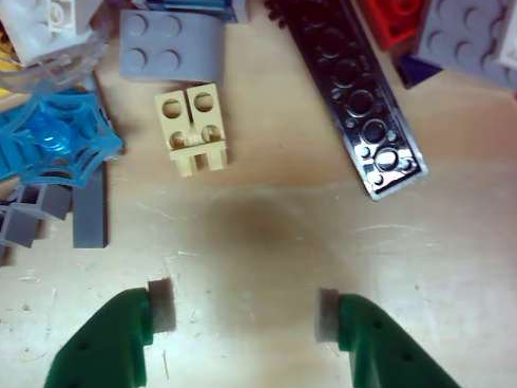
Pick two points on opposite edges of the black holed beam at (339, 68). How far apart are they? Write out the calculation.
Physical span ≈ 2.3 cm
Edges: (313, 81), (373, 53)
Apparent span = sqrt((373 - 313)^2 + (81 - 53)^2) = 66 px
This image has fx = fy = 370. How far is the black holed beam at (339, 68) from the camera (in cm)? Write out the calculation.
Distance from the camera = focal length * physical span / apparent span = 370 * 2.3 / 66 = 12.9 cm
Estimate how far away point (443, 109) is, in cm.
13.8
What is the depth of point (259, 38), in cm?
13.5
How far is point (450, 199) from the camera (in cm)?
14.0
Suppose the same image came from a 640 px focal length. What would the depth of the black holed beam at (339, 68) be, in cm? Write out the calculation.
Distance from the camera = focal length * physical span / apparent span = 640 * 2.3 / 66 = 22.3 cm
